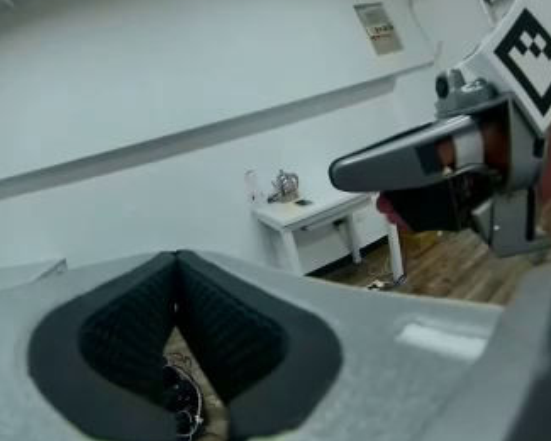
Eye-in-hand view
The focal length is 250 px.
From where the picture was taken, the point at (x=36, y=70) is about 1119mm away.
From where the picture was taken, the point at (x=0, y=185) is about 1303mm away.
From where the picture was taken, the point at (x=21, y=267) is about 1433mm away.
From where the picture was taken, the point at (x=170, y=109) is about 1592mm away.
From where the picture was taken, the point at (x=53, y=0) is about 1010mm away.
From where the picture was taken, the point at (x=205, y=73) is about 1643mm away.
